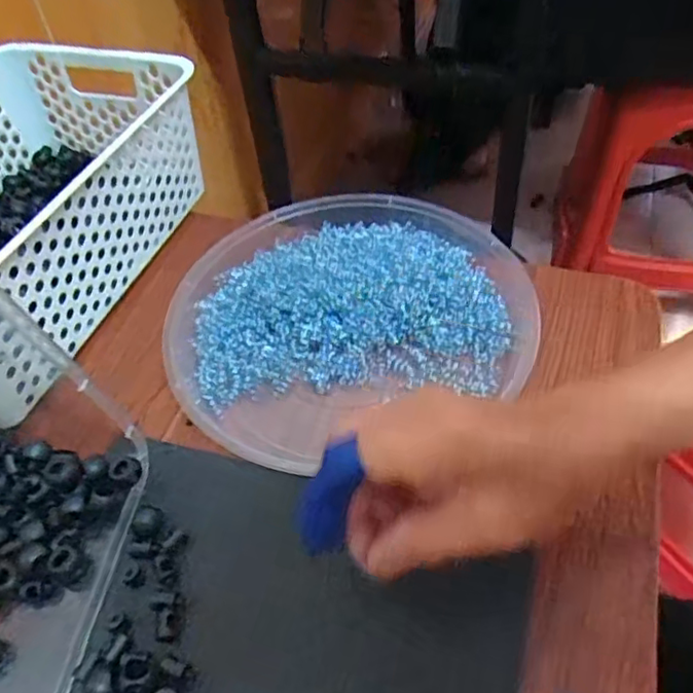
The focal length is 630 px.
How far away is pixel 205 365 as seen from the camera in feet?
1.369

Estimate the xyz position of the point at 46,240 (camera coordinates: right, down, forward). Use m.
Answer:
(-0.183, -0.065, 0.382)

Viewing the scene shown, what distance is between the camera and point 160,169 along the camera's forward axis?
1.571 ft

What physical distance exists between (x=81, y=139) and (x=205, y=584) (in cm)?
43.7

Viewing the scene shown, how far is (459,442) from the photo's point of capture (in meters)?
0.244

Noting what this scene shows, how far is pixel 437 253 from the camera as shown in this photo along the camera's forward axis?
445 millimetres

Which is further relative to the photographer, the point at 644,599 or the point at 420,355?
the point at 420,355

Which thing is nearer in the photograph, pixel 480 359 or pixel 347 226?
pixel 480 359

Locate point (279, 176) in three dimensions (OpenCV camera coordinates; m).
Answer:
(-0.111, -0.283, 1.034)

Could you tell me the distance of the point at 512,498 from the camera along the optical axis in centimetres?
24.5

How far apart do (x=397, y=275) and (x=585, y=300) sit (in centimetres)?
13.7

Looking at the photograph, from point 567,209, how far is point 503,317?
75.0 cm

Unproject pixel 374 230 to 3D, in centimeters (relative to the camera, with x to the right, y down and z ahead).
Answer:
(2.1, -8.6, 46.2)

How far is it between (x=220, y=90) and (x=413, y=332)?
639mm

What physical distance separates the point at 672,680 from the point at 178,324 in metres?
0.416

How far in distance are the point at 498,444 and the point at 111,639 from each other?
20.8 centimetres

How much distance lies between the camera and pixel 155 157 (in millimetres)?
469

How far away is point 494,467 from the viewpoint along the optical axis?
244 millimetres

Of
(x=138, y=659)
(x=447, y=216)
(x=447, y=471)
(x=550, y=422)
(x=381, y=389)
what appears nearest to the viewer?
(x=447, y=471)

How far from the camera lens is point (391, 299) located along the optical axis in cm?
42.0

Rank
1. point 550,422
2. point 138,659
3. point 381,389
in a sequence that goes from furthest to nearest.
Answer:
1. point 381,389
2. point 138,659
3. point 550,422

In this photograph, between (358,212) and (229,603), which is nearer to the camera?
(229,603)

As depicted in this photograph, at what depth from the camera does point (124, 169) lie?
17.25 inches
